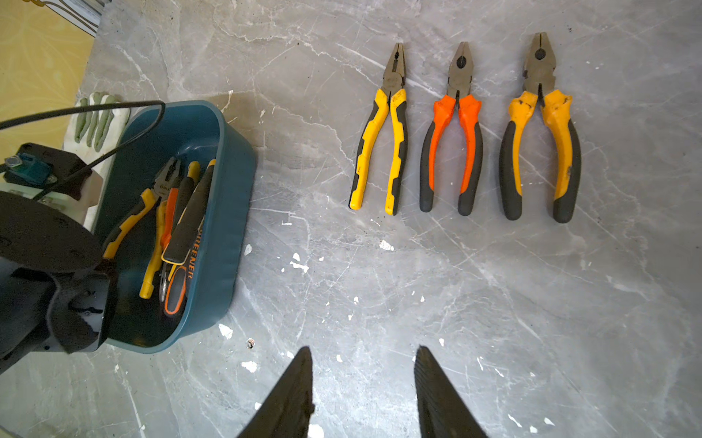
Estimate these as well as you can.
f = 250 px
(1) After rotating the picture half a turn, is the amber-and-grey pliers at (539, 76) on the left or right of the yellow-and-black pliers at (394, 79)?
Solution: left
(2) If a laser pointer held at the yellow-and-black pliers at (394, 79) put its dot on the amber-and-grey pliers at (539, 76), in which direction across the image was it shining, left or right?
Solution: right
